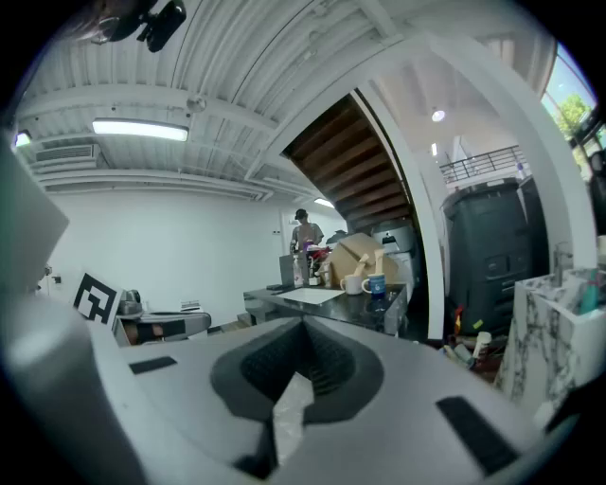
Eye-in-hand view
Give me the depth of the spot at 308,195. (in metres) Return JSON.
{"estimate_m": 3.33}
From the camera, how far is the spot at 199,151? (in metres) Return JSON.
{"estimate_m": 1.71}
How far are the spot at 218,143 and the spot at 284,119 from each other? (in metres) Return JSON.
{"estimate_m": 1.10}
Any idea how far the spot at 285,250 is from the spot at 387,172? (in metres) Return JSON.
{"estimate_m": 2.59}
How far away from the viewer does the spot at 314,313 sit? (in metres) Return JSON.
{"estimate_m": 0.48}
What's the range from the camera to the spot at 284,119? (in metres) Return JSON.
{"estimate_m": 1.38}
